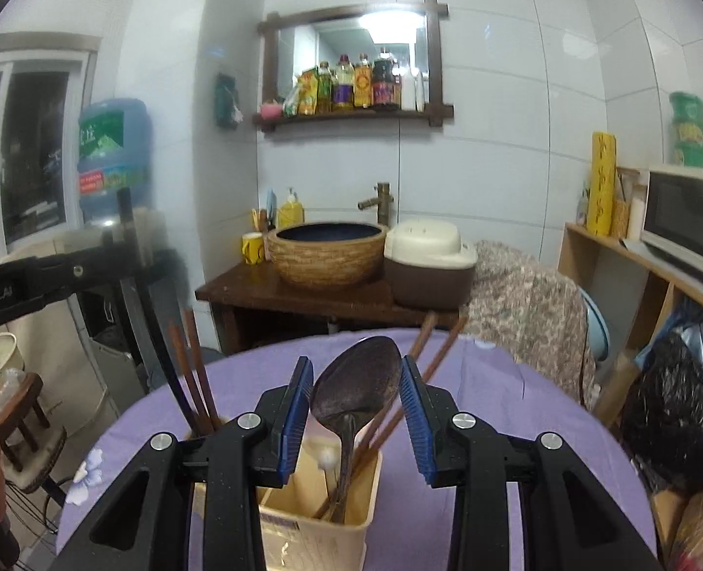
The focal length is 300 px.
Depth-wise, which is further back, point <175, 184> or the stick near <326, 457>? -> point <175, 184>
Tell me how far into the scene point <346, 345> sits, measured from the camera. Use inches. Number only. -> 21
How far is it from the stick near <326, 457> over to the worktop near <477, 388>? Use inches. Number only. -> 13
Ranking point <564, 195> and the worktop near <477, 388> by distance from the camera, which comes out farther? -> point <564, 195>
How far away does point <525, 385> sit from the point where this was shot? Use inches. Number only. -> 17
